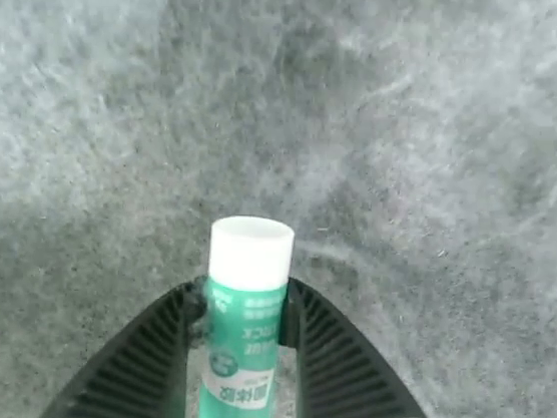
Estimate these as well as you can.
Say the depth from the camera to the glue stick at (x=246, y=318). 4.5 in
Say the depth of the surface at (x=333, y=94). 6.8 in
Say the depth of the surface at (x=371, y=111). 6.9 in
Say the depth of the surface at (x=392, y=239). 7.0 in
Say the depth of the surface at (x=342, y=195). 6.9 in
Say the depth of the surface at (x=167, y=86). 6.8 in
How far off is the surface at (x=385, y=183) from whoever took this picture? 6.9 in
